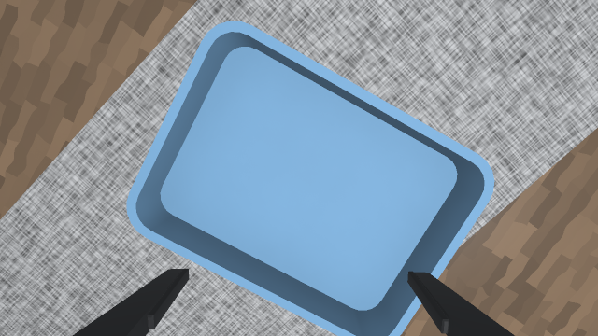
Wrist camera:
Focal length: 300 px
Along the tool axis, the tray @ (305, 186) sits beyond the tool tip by 12.8 cm.
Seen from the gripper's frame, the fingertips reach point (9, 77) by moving 23.8 cm left, 10.0 cm up and 13.6 cm forward.
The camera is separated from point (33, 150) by 25.6 cm.
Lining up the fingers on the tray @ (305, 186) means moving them 0.5 cm right and 1.0 cm up.
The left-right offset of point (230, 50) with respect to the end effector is 5.4 cm left.
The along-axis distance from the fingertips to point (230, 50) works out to 12.8 cm.
